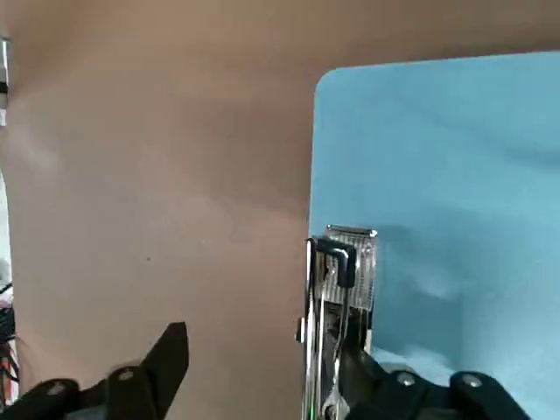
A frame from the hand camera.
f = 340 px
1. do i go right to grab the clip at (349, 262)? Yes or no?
Yes.
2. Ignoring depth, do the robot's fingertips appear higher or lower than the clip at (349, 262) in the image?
Lower.
